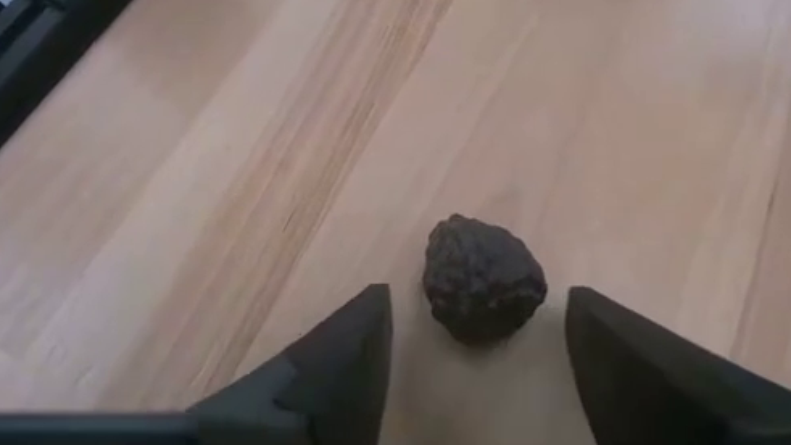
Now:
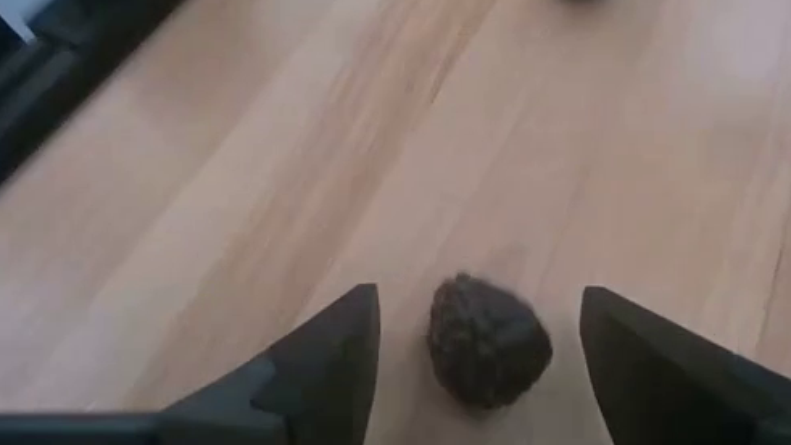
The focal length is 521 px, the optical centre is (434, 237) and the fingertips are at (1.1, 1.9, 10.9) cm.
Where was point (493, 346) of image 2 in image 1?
[487, 281]
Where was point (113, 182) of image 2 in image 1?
[106, 142]
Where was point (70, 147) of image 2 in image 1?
[60, 108]
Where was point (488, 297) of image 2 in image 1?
[482, 235]
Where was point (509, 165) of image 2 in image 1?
[503, 111]
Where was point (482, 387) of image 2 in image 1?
[478, 325]
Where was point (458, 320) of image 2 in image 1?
[453, 259]
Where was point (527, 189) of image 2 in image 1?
[521, 135]
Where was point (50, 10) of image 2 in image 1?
out of view
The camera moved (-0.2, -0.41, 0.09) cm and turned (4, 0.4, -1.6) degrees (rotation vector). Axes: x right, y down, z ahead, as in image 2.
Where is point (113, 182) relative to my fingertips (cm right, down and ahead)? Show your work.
Same point in image 1: (106, 142)
Lens distortion: small, but there's too little parallax to triangulate reliably
Depth ≈ 13.7 cm
Right of the camera = (x - centre x) * depth / focal length = (113 - 434) * 13.7 / 521 = -8.4 cm
Down from the camera = (y - centre y) * depth / focal length = (182 - 237) * 13.7 / 521 = -1.4 cm
From the fingertips = (right, down, depth) - fingertips = (-8.4, -1.4, 13.7) - (1.1, 1.9, 10.9) = (-9.5, -3.3, 2.8) cm
Between the fingers? no
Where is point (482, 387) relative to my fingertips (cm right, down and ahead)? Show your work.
Same point in image 1: (478, 325)
Lens distortion: small
With the camera's turn undone = (478, 325) rotated by (-4, -0.4, 1.6) degrees = (472, 364)
Shift in y = 364 - 387 = -23 px
Pixels from centre = 364 - 237 = 127 px
Depth = (focal length * move down - pixels from centre * move ahead) / shift = (521 * (-0.41) - 127 * 0.09) / (-23) = (-213.61 - 11.43) / (-23) = -225.04 / (-23) = 9.8 cm
Right of the camera = (x - centre x) * depth / focal length = (482 - 434) * 9.8 / 521 = 0.9 cm
Down from the camera = (y - centre y) * depth / focal length = (387 - 237) * 9.8 / 521 = 2.8 cm
From the fingertips = (right, down, depth) - fingertips = (0.9, 2.8, 9.8) - (1.1, 1.9, 10.9) = (-0.2, 0.9, -1.1) cm
Between the fingers? yes
